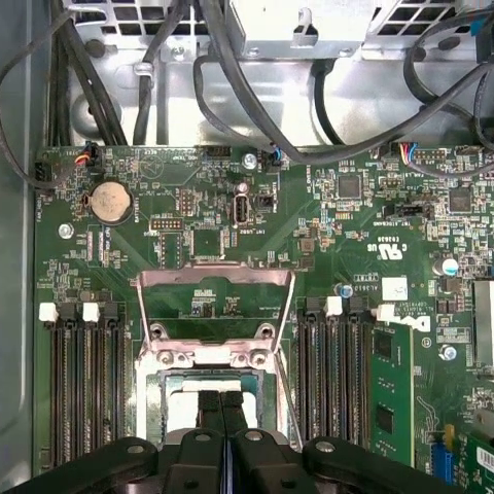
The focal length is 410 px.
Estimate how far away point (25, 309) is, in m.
0.200
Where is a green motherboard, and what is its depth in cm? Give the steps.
Position in the image: (365, 236)
Edge pixels: (35, 306), (474, 320)
Size in the image = √((474 - 35)² + (320 - 306)²) = 439 px
Real size ≈ 21.8 cm
Distance from the camera = focal length · real size / size in the image = 410 · 21.8 / 439 = 20.4 cm
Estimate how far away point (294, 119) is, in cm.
22.6
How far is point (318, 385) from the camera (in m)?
0.203
